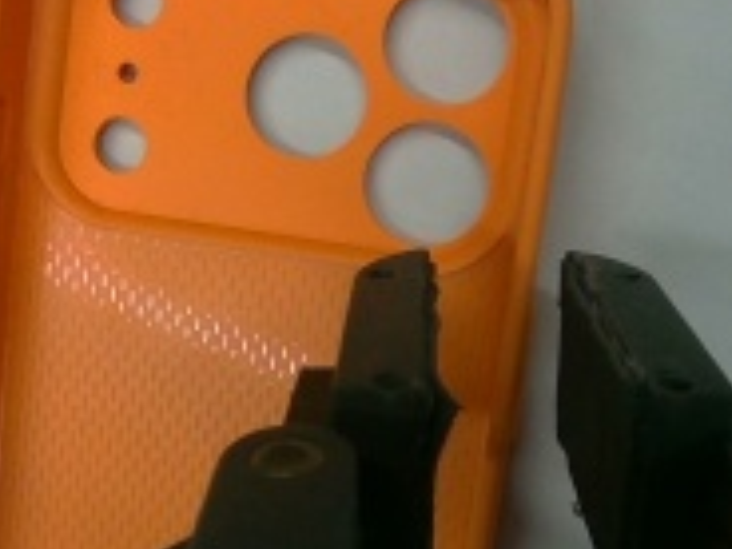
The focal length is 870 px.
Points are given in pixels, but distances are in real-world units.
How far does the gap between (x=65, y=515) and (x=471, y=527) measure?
0.193 ft

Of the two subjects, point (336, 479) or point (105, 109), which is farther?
point (105, 109)

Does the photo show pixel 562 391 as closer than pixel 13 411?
Yes

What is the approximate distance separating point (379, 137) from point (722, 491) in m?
0.066

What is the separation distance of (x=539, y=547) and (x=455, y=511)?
13mm

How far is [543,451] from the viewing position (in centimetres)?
11.8

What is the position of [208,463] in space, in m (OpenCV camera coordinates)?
(-0.022, 0.027, 0.124)

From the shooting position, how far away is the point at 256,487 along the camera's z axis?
2.51 inches

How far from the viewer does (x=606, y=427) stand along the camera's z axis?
0.076 meters

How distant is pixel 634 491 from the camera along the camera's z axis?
7.1cm

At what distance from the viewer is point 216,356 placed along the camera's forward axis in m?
0.122

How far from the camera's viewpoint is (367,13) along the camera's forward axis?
0.115 metres

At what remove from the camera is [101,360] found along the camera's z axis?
0.125m

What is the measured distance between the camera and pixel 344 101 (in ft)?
0.389

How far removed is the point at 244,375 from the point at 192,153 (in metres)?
0.032

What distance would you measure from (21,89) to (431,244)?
6.0cm

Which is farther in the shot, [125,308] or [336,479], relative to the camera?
[125,308]

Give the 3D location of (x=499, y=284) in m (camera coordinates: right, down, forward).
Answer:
(0.018, 0.001, 0.114)

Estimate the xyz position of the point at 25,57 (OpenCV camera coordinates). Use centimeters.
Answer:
(-4.6, -3.0, 12.1)

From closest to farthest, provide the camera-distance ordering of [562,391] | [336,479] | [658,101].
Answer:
[336,479] → [562,391] → [658,101]

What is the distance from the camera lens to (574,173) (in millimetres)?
115

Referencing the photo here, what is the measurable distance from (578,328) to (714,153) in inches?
1.68

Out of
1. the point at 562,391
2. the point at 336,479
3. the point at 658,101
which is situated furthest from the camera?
the point at 658,101
